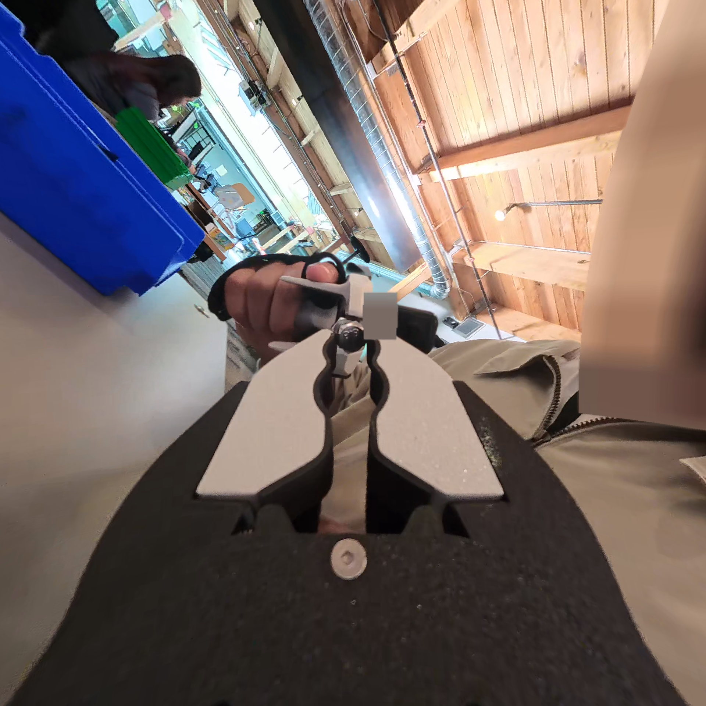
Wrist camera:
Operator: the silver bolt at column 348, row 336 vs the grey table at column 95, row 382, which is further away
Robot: the grey table
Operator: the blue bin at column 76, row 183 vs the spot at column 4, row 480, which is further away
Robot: the blue bin at column 76, row 183
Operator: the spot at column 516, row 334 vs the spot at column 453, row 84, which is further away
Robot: the spot at column 516, row 334
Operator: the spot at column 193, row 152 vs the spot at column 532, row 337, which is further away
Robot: the spot at column 532, row 337
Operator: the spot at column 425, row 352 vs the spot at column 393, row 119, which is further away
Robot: the spot at column 393, row 119
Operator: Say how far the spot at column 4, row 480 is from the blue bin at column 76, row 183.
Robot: 0.8 feet
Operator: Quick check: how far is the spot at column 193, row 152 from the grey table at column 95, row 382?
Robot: 12.6 feet
